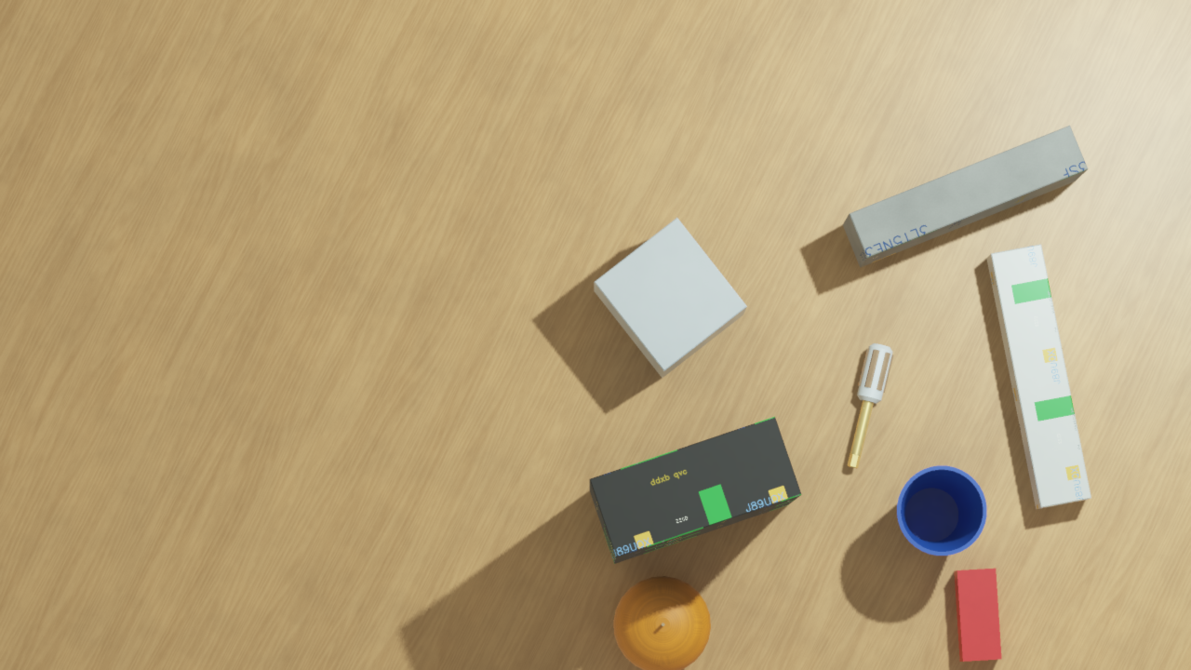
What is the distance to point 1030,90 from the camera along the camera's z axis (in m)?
3.350

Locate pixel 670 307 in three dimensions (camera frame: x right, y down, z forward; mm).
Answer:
(58, -21, 3254)

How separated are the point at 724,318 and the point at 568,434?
16.8cm

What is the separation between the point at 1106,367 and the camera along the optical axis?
10.938ft

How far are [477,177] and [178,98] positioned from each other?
245 millimetres

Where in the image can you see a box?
(694, 489)

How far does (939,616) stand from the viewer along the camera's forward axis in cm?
331.9

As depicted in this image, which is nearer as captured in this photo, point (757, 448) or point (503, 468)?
point (757, 448)

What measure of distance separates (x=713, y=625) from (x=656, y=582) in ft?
0.254

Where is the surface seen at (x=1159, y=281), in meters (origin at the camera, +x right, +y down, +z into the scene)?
(0.445, -0.042, 3.339)

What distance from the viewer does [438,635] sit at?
331.7 centimetres

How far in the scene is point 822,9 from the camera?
335.5 cm

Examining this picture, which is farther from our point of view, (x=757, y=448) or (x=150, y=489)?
(x=150, y=489)

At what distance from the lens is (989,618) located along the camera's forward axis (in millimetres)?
3291

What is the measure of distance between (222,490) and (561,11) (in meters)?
0.463

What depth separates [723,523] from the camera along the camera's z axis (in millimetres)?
3186

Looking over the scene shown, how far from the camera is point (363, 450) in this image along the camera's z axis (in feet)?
10.919
